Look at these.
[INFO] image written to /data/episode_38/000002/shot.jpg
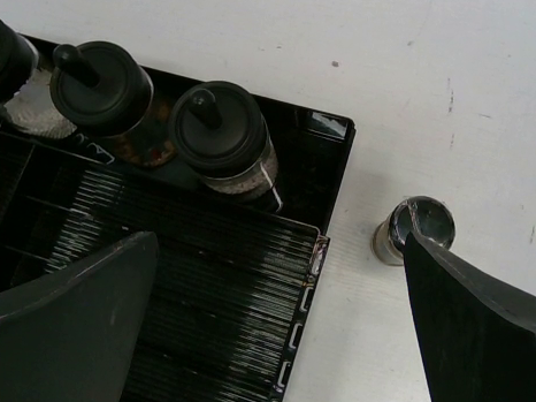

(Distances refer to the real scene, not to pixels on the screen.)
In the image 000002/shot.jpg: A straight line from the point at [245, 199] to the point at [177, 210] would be 63 millimetres long.
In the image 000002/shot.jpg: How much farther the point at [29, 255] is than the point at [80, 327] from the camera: 265 millimetres.
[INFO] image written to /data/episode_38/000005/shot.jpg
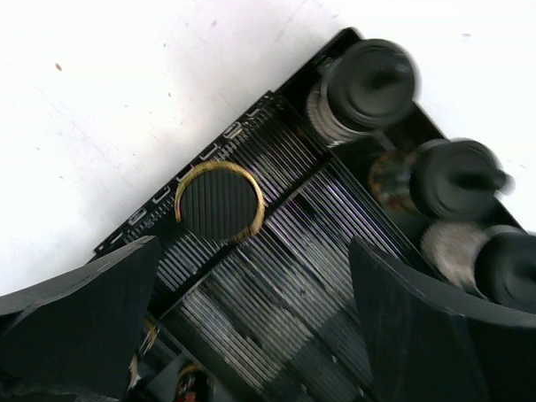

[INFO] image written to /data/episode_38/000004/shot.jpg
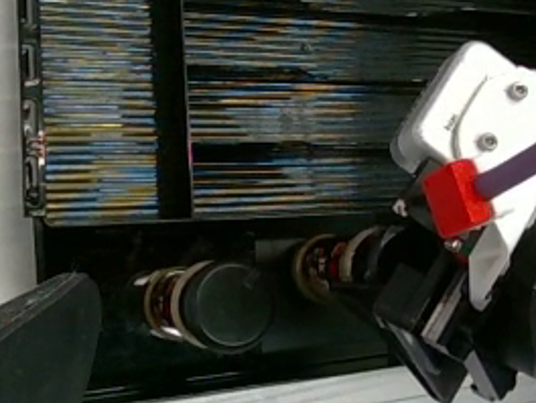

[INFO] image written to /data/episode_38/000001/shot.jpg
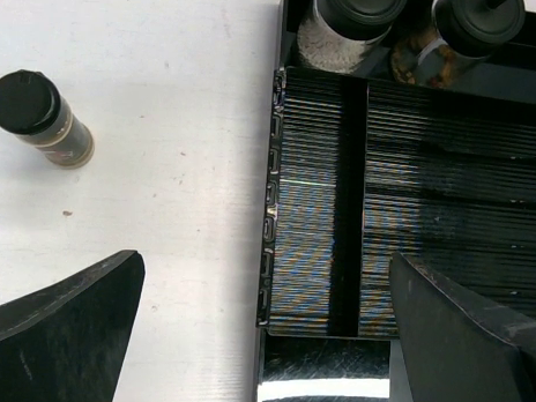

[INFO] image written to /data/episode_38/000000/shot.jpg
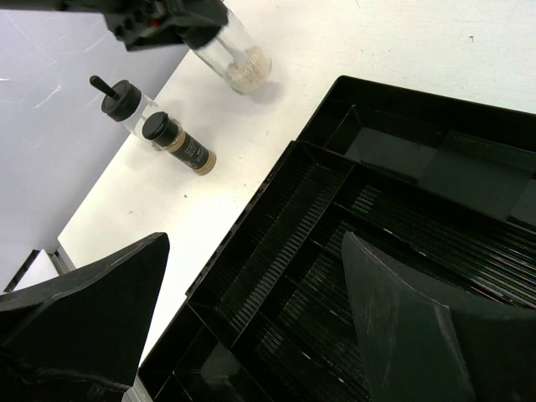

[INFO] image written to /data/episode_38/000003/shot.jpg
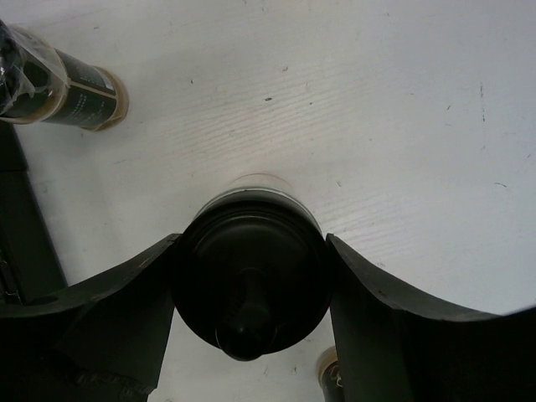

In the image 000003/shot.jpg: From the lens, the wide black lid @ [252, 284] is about 105 millimetres away.
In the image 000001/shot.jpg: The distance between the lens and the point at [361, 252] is 359 millimetres.
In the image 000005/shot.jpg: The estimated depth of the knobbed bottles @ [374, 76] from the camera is 236 millimetres.
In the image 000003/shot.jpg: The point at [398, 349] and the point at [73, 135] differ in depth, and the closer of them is the point at [398, 349].
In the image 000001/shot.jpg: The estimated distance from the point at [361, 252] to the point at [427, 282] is 252 millimetres.
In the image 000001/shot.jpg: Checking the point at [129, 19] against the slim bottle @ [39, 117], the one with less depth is the slim bottle @ [39, 117].
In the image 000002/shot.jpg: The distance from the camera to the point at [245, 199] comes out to 373 millimetres.
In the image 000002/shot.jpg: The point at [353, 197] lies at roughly 388 millimetres from the camera.
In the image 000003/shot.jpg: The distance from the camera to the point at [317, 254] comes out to 122 millimetres.
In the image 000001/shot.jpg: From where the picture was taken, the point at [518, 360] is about 66 millimetres away.
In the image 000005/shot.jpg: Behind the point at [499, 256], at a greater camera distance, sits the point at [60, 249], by 76 millimetres.
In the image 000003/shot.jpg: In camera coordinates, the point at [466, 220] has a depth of 230 millimetres.
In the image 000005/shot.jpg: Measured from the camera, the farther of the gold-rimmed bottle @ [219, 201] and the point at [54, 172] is the point at [54, 172].
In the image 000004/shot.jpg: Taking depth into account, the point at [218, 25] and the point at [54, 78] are 97 millimetres apart.
